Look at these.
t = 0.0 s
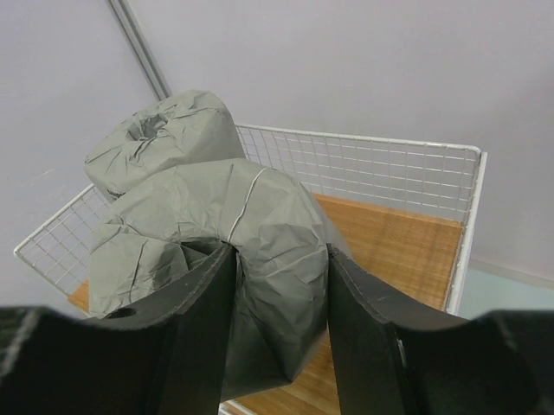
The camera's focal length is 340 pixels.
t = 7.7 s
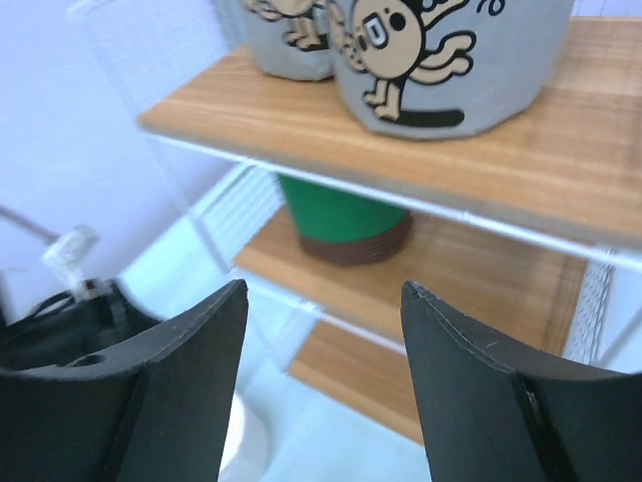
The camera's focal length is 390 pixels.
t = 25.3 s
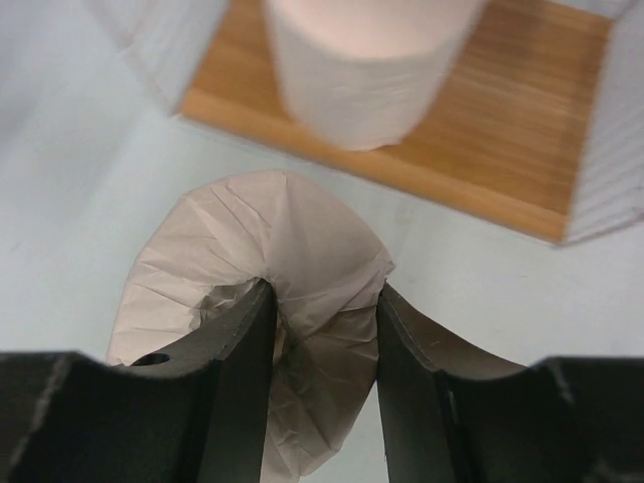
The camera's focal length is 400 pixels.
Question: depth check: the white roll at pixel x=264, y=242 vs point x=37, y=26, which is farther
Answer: point x=37, y=26

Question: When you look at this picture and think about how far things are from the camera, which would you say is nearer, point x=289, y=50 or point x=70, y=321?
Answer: point x=289, y=50

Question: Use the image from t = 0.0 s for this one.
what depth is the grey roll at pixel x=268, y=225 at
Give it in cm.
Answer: 12.3 centimeters

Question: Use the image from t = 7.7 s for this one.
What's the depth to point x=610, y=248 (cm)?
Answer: 14.0 centimeters

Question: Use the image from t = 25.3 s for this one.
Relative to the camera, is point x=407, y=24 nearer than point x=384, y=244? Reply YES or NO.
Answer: YES

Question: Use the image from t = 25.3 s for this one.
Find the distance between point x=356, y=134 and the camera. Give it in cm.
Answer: 25.6 centimeters

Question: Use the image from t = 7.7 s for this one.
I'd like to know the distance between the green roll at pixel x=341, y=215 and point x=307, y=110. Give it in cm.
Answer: 10.2 centimeters

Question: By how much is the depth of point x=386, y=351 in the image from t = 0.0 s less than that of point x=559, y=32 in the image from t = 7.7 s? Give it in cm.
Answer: 11.3 centimeters

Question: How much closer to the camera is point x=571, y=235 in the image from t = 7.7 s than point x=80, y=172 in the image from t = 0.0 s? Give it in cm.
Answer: 60.0 centimeters

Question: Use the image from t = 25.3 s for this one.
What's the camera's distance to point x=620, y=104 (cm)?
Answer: 29.3 centimeters

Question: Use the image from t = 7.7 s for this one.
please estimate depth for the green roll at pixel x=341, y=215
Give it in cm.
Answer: 30.9 centimeters

